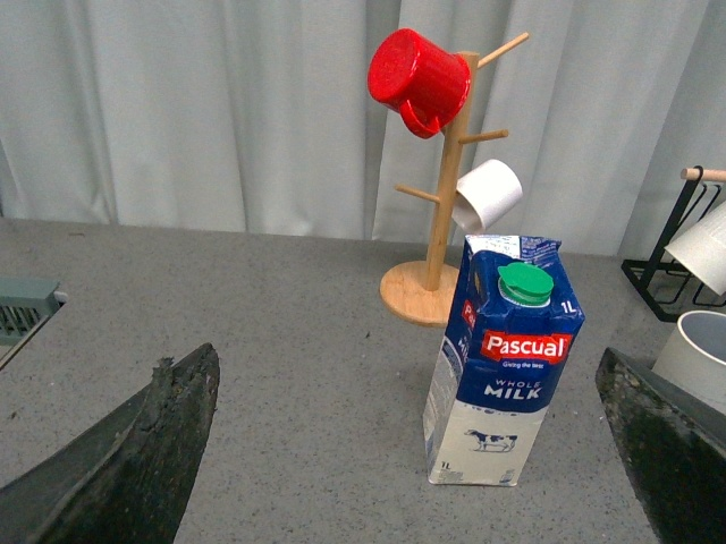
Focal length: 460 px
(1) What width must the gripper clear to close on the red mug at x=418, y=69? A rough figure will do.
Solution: approximately 9 centimeters
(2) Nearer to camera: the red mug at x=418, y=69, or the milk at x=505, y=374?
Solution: the milk
